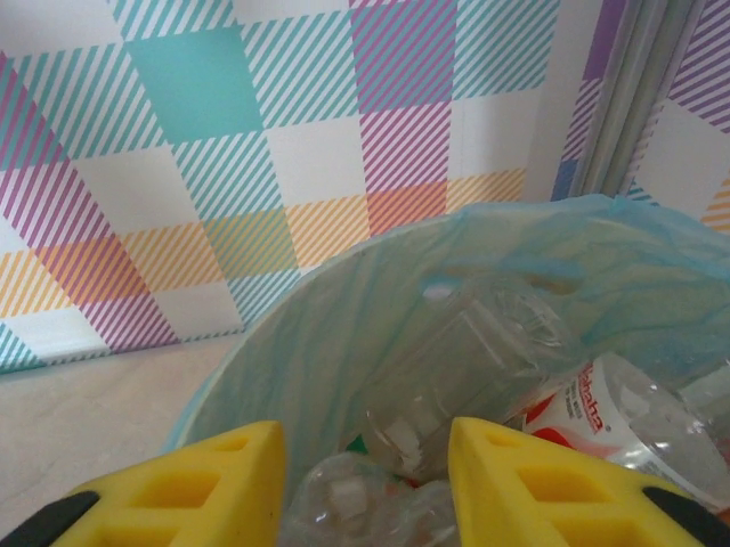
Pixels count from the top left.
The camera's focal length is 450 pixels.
When pixel (251,144) and pixel (509,474) are compared by camera distance, the farther is pixel (251,144).
Pixel (172,89) sits 37 cm from the camera.
From the viewpoint of this photo, pixel (126,39) is 34 cm away.
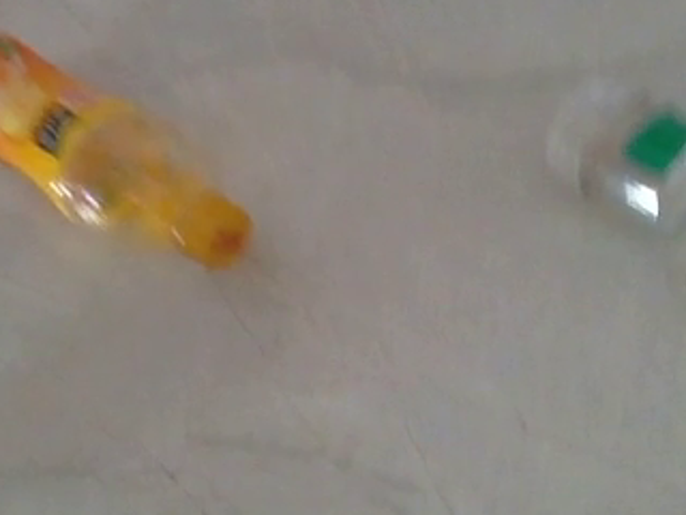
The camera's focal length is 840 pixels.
When pixel (682,292) and pixel (61,303) are compared by camera distance, the farther is pixel (61,303).
Pixel (509,419) sits 32 cm from the camera.
From the viewpoint of this photo, pixel (567,5) is 39 cm away.
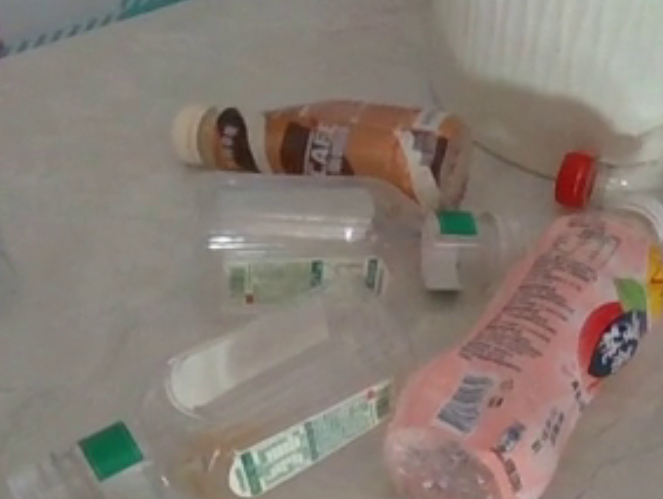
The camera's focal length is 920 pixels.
When pixel (443,52) and pixel (282,479) are compared by camera distance, the farther is pixel (443,52).
Pixel (62,69) sits 63 cm from the camera.
From the viewpoint of this photo, pixel (282,413) is 38 cm away.
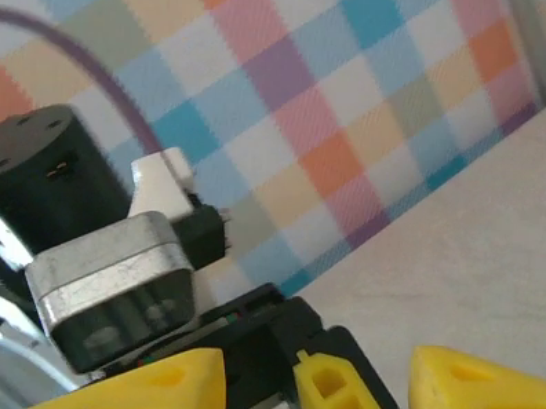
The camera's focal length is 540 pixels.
When pixel (168,265) and pixel (134,39) are compared by camera distance, the farther is pixel (134,39).
Pixel (193,46) sits 75 cm from the camera.
From the viewpoint of this photo, pixel (204,194) is 83 cm away.
